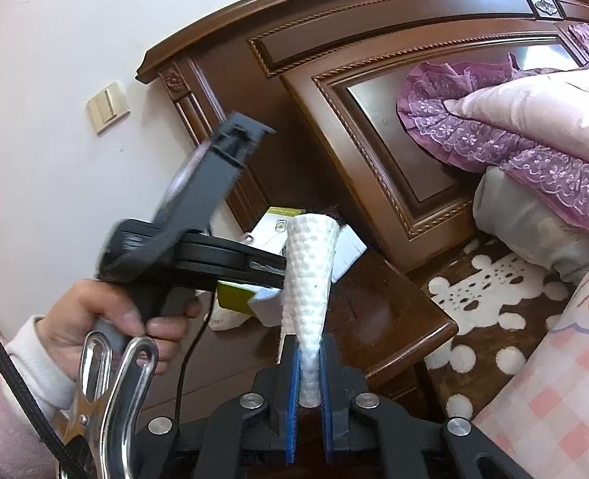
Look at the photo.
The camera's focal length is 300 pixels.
**Question:** Along the viewing direction, how far away is pixel (349,306), in mm?
**Answer:** approximately 277 millimeters

**Question:** What's the as-the-crow-flies distance from pixel (209,45) to pixel (465,52), in mm?
**Answer:** approximately 450 millimeters

**Question:** Can you estimate how far pixel (305,150) is from pixel (272,336), in mm?
**Answer:** approximately 337 millimeters

**Question:** If I'm looking through this camera, how far away is pixel (305,150), in mm?
**Answer:** approximately 507 millimeters

**Question:** Estimate the real-world distance between pixel (281,382) and pixel (349,306). In mm, please.
**Answer:** approximately 201 millimeters

